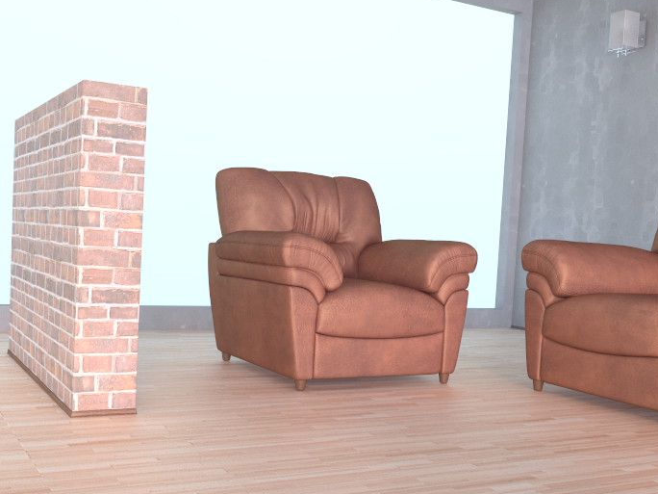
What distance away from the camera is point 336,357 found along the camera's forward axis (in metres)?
3.40

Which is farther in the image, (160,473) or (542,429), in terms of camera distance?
(542,429)

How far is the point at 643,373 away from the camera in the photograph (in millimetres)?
3082

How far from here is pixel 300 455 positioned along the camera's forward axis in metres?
2.38

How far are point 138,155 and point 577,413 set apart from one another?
1844 mm

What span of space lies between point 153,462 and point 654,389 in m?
1.83

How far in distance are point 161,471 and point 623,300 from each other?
191cm

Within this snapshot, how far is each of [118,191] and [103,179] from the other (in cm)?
6

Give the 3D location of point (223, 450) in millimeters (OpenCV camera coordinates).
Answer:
(-297, 573, 2395)

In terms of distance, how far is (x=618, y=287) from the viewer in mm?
3610

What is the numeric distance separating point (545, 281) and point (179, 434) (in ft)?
5.79

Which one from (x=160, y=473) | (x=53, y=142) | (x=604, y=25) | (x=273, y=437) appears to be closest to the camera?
(x=160, y=473)

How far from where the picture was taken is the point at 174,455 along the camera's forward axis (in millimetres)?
2323

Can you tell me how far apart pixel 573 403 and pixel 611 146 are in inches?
107

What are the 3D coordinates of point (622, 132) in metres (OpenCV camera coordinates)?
(1.91, -0.74, 5.51)

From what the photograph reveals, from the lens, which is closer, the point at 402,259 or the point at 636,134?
the point at 402,259

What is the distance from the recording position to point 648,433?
287cm

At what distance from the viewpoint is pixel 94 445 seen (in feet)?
7.83

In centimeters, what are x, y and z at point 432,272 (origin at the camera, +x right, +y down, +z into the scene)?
(44, 11, 360)

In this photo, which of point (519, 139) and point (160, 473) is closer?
point (160, 473)

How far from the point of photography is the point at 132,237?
2.79 meters

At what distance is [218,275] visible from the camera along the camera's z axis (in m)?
3.94

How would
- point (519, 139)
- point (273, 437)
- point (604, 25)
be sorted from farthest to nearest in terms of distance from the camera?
1. point (519, 139)
2. point (604, 25)
3. point (273, 437)
